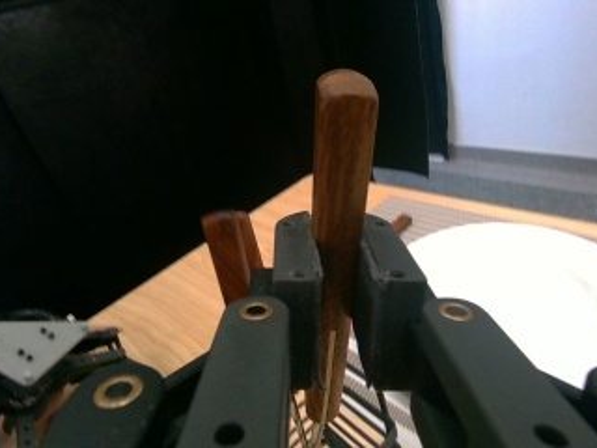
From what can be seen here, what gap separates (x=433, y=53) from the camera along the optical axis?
1830mm

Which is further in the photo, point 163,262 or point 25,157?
point 163,262

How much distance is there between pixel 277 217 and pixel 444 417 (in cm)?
57.1

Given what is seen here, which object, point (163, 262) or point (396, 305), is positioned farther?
point (163, 262)

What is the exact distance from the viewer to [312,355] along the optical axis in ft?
0.263

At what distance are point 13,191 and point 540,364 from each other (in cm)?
122.9

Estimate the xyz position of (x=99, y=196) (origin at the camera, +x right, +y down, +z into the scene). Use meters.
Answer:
(-0.597, -0.081, 1.213)

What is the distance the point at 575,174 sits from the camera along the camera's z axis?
1670 mm

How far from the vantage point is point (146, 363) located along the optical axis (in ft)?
1.406

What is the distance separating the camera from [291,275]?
0.077 metres

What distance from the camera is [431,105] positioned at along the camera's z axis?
1975mm

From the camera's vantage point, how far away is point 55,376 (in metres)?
0.338

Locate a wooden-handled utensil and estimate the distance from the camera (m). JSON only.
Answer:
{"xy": [344, 159], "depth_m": 0.079}

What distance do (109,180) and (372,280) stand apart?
50.83 inches

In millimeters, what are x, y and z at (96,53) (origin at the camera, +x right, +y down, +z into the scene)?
(-560, -472, 1111)

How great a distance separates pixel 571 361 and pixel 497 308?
0.237 feet

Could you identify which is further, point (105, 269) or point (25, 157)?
point (105, 269)

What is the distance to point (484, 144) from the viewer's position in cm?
192.7
